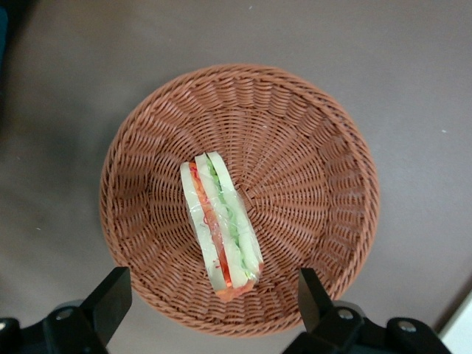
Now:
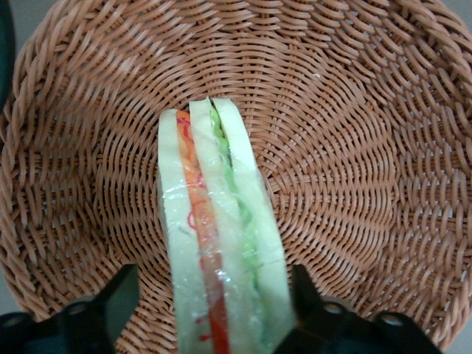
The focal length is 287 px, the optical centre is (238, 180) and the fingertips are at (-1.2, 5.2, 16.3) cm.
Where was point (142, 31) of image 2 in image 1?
[163, 123]
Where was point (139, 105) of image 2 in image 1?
[167, 161]
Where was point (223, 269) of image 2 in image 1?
[222, 240]
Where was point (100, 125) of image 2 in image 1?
[147, 175]
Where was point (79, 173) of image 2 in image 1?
[141, 204]
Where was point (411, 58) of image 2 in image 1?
[310, 114]
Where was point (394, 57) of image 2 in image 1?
[303, 113]
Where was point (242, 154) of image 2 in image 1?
[226, 183]
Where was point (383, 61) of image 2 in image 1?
[299, 115]
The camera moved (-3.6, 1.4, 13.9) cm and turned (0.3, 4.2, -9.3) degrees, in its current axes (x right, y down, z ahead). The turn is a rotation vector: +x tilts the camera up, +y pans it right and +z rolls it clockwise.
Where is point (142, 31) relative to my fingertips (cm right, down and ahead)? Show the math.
Match in image 1: (163, 123)
Lens distortion: small
Corrected for the turn = (163, 123) rotated by (-0.3, -4.2, 9.3) degrees = (151, 110)
Shift in y = 110 - 31 = 79 px
Pixels from centre = 110 - 180 = -70 px
Depth = (focal length · move down - pixels from centre · move ahead) / shift = (287 · 1.4 - (-70) · 13.9) / 79 = (401.8 - (-973)) / 79 = 1374.8 / 79 = 17.4 cm
Right of the camera = (x - centre x) · depth / focal length = (142 - 238) · 17.4 / 287 = -5.8 cm
Down from the camera = (y - centre y) · depth / focal length = (31 - 180) · 17.4 / 287 = -9.0 cm
From the fingertips = (right, down, depth) - fingertips = (-5.8, -9.0, 17.4) - (-1.2, 5.2, 16.3) = (-4.6, -14.2, 1.1) cm
Would the fingertips close on that exact spot? no
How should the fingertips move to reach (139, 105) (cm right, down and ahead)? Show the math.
Match in image 1: (167, 161)
Lens distortion: small
Corrected for the turn = (167, 161) rotated by (-0.3, -4.2, 9.3) degrees = (148, 149)
Shift in y = 149 - 105 = 44 px
Pixels from centre = 149 - 180 = -31 px
Depth = (focal length · move down - pixels from centre · move ahead) / shift = (287 · 1.4 - (-31) · 13.9) / 44 = (401.8 - (-430.9)) / 44 = 832.7 / 44 = 18.9 cm
Right of the camera = (x - centre x) · depth / focal length = (139 - 238) · 18.9 / 287 = -6.5 cm
Down from the camera = (y - centre y) · depth / focal length = (105 - 180) · 18.9 / 287 = -4.9 cm
From the fingertips = (right, down, depth) - fingertips = (-6.5, -4.9, 18.9) - (-1.2, 5.2, 16.3) = (-5.3, -10.1, 2.6) cm
Would the fingertips close on that exact spot? no
